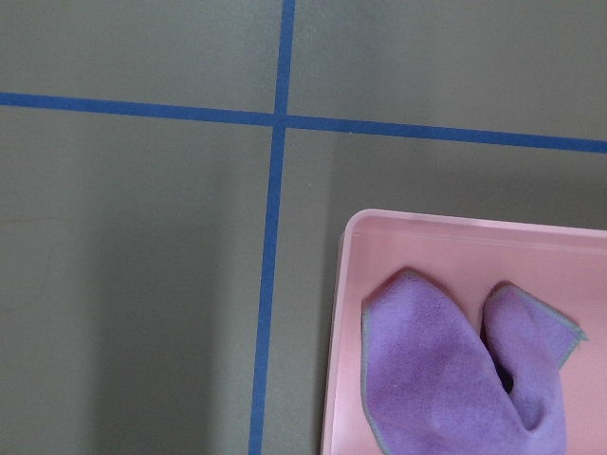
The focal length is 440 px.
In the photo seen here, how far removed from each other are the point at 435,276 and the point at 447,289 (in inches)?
0.54

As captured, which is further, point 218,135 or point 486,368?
point 218,135

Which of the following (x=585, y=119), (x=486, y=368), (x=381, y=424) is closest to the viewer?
(x=486, y=368)

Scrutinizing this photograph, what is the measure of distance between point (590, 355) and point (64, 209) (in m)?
0.43

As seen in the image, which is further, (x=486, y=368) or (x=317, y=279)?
(x=317, y=279)

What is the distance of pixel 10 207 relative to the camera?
1.107 ft

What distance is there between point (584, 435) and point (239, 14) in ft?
1.42

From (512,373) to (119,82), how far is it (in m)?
0.35

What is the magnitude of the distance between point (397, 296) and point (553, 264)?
132mm

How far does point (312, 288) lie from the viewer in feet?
1.14

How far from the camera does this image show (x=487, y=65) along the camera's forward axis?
1.156 feet

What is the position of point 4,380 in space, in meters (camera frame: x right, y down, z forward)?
(-0.232, 0.119, 0.337)

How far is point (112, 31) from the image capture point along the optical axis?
1.121ft

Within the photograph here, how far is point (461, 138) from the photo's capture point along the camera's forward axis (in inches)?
13.82

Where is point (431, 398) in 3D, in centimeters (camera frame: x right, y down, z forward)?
(8.5, 11.6, 29.5)

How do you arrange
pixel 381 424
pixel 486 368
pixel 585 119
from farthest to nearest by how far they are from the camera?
pixel 585 119
pixel 381 424
pixel 486 368

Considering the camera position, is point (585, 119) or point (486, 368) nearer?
point (486, 368)

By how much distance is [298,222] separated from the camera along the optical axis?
34.6cm

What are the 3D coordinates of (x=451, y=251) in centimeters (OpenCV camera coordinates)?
(11.6, 2.0, 34.7)

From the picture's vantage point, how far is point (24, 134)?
0.34m

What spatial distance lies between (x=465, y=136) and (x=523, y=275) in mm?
120

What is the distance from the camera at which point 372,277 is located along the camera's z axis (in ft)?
1.12

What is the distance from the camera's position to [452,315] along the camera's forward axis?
1.033 feet
